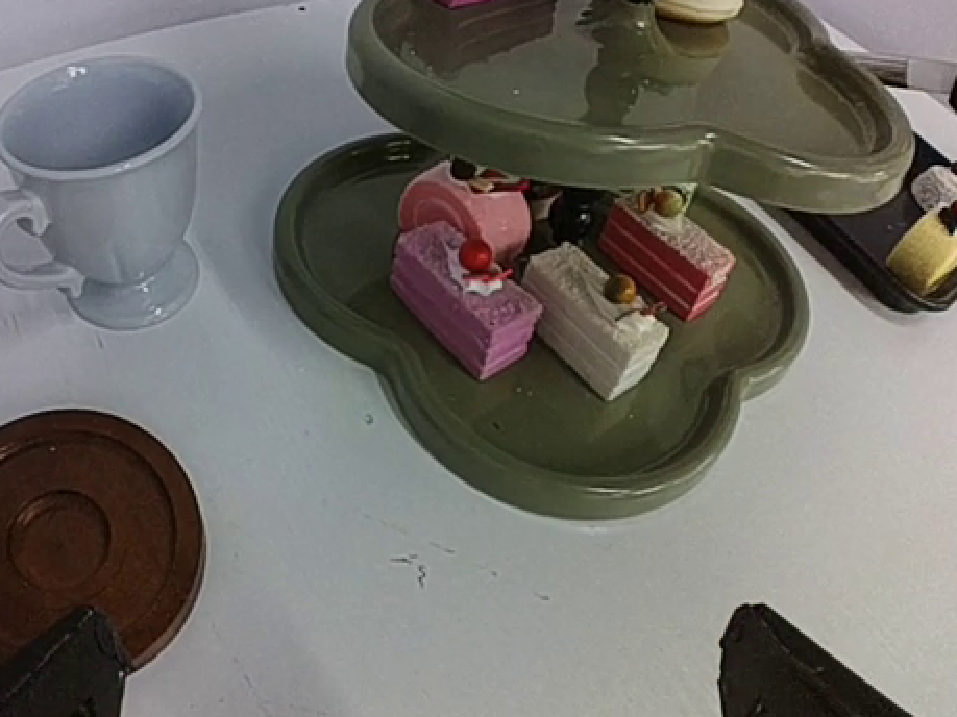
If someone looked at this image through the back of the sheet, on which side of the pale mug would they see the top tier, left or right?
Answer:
left
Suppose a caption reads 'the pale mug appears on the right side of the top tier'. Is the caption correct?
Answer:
no
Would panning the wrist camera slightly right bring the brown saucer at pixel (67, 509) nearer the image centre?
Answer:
no
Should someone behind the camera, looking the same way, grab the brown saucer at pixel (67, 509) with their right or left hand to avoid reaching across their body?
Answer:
left
